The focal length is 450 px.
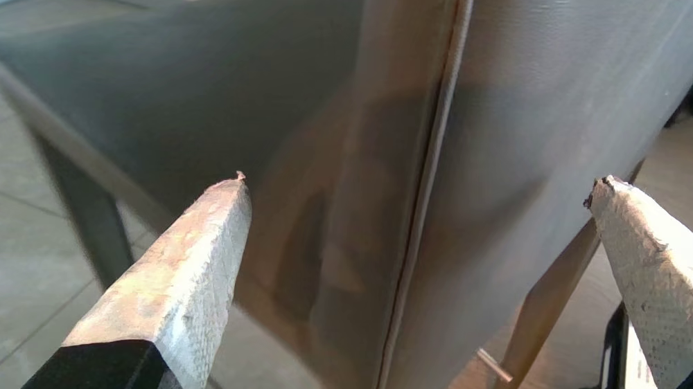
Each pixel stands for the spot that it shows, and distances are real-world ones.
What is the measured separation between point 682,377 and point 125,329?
107 millimetres

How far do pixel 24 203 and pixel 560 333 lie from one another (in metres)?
1.189

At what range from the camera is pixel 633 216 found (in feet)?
0.349

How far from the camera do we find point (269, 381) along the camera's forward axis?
0.749m

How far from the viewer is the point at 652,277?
0.312 ft

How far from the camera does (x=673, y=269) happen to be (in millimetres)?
89

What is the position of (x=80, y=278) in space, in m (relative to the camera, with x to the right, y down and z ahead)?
(-0.517, 0.166, 0.904)

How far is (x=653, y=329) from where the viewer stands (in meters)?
0.092

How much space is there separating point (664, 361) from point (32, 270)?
1.076 m

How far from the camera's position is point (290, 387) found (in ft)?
2.433

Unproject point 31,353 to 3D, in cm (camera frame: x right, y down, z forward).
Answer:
(-52.6, 26.8, 77.4)

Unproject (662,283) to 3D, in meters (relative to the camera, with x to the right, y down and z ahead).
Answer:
(0.070, 0.020, 0.091)

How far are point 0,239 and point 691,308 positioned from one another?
46.45 inches

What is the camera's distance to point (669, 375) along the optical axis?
84 millimetres

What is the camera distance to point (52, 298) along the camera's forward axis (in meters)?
0.863

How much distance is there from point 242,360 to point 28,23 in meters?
1.634

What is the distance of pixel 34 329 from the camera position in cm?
81.2
